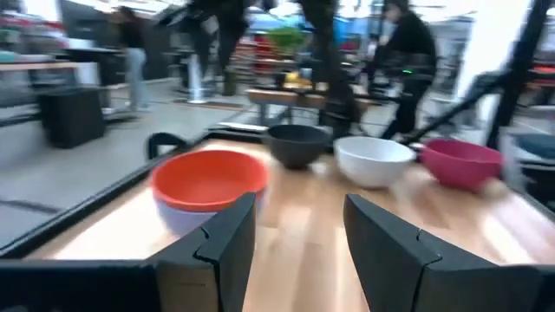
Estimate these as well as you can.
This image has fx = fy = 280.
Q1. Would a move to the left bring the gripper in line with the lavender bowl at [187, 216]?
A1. yes

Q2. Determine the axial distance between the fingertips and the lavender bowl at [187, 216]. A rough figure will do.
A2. 15cm

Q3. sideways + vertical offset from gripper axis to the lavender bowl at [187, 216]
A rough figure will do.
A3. left by 10cm / down by 10cm

